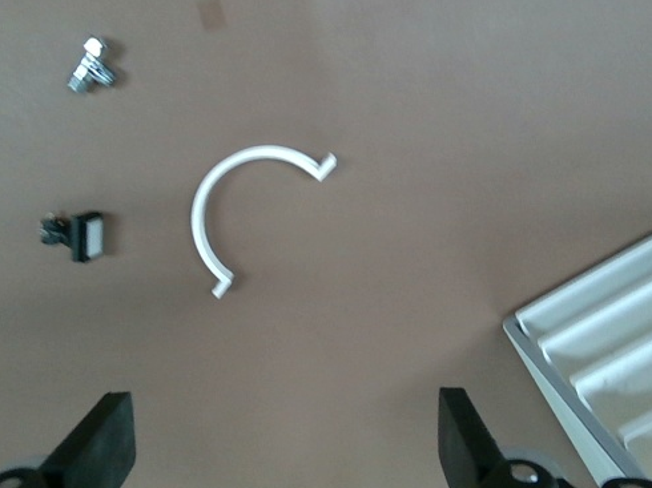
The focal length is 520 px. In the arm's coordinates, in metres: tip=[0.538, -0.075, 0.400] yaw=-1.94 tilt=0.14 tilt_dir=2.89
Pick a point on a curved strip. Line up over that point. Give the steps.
Curved strip: pixel (318, 169)
Where the gripper would land: (304, 177)
Error right in the image: about 0.015 m
Error up in the image: about 0.010 m
Image right, in the arm's axes = (cos(yaw), sin(yaw)) = (cos(-1.94), sin(-1.94)) = (-0.361, -0.933)
Image up, in the arm's axes = (-sin(yaw), cos(yaw)) = (0.933, -0.361)
Move = error right * image right + error up * image up = 0.015 * (-0.361, -0.933) + 0.010 * (0.933, -0.361) = (0.004, -0.018) m
Target = tip + move = (0.538, -0.075) + (0.004, -0.018) = (0.542, -0.093) m
Distance to move = sqrt(0.004^2 + (-0.018)^2) = 0.018 m
Lined up to begin with (within 0.02 m)? 0.018 < 0.02, so yes
